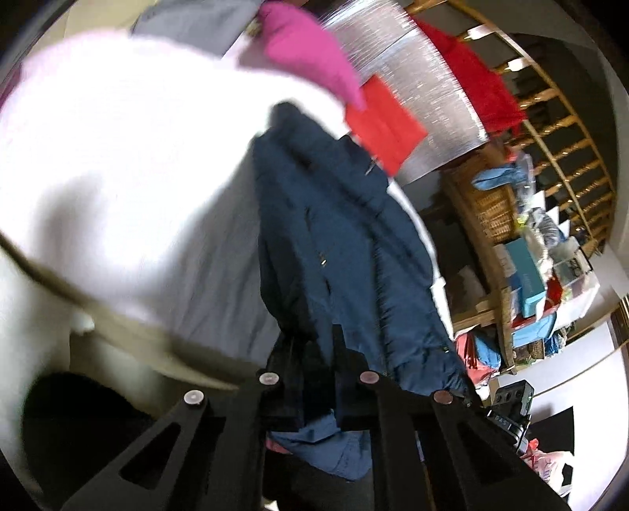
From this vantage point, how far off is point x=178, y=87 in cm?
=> Roughly 20.1 centimetres.
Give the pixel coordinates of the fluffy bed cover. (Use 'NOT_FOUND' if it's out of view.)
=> x=117, y=165
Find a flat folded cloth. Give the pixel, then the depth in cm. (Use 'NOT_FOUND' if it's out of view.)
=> x=383, y=124, 88.3 centimetres
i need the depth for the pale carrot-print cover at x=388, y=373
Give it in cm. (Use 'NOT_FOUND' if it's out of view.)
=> NOT_FOUND
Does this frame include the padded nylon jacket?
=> Yes
